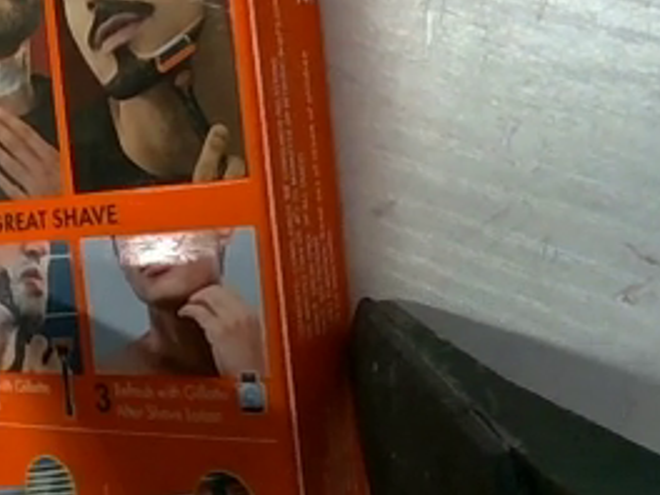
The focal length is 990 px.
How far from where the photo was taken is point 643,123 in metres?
0.14

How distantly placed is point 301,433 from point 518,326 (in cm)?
3.6

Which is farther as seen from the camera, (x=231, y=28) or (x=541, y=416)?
(x=231, y=28)

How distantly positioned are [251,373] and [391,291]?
0.099 feet

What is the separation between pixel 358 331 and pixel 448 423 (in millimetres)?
44

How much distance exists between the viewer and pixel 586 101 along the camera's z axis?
5.42 inches

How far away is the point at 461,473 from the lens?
9.8 cm

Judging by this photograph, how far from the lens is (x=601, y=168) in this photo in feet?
0.45

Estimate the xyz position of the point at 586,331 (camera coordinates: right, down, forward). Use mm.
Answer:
(34, 11, 142)

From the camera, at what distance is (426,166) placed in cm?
14.8

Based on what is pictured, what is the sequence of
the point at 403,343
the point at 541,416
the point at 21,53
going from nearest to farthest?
the point at 541,416, the point at 403,343, the point at 21,53

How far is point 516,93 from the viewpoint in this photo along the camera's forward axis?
142 millimetres

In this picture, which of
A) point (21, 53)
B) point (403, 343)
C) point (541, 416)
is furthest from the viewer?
point (21, 53)

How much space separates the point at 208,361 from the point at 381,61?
0.169 feet

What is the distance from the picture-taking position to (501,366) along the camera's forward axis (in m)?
0.15

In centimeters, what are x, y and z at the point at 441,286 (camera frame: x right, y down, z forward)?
(1.6, 0.6, 15.0)

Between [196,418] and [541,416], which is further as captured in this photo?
[196,418]

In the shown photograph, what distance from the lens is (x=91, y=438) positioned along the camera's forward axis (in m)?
0.15

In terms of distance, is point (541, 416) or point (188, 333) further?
point (188, 333)

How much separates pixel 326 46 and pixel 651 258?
55mm

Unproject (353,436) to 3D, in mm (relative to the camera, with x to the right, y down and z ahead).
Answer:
(3, 27, 148)

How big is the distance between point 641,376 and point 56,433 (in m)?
0.08

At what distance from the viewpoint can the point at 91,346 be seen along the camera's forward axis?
0.473ft
